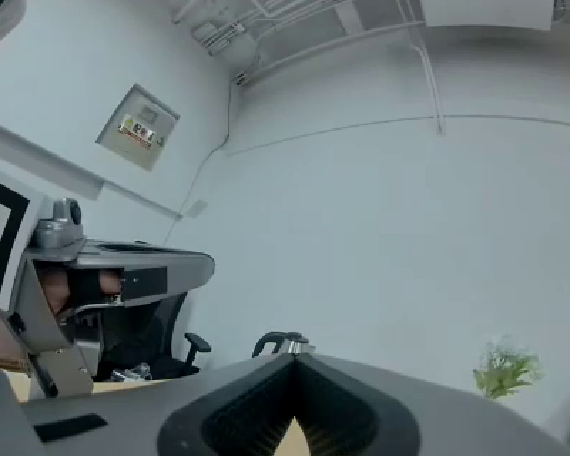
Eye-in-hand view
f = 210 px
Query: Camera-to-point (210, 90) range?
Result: 5.9 feet
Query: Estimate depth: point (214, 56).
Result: 5.8 feet
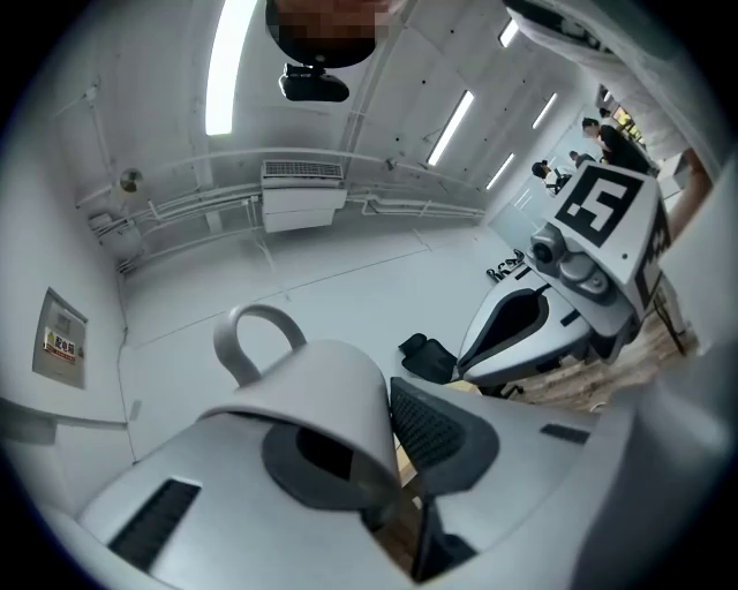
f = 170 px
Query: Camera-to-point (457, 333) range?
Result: 7.0 feet
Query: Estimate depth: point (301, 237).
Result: 7.0 feet
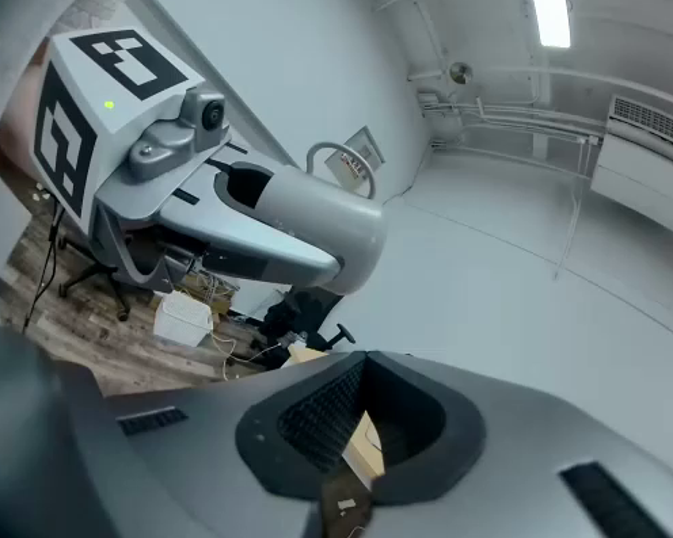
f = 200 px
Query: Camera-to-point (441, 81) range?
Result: 4.4 feet
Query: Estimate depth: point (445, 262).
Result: 5.1 feet
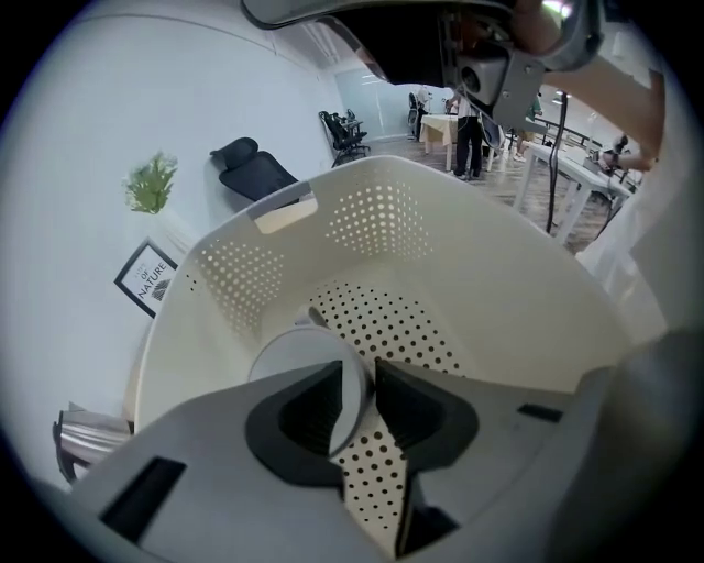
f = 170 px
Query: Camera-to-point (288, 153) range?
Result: 4.7 feet
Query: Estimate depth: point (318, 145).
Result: 7.1 feet
